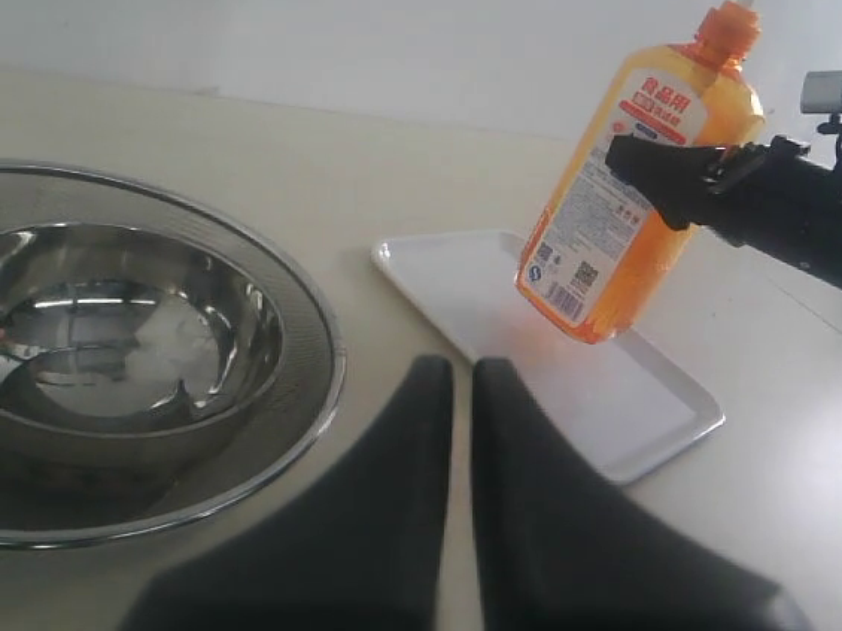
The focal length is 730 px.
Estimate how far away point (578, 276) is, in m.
0.46
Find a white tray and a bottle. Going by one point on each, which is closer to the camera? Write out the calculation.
White tray: at (623, 406), depth ≈ 51.4 cm
Bottle: at (598, 254), depth ≈ 44.6 cm
Depths: 44.6 < 51.4
Answer: bottle
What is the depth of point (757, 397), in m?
0.60
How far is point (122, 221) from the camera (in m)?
0.34
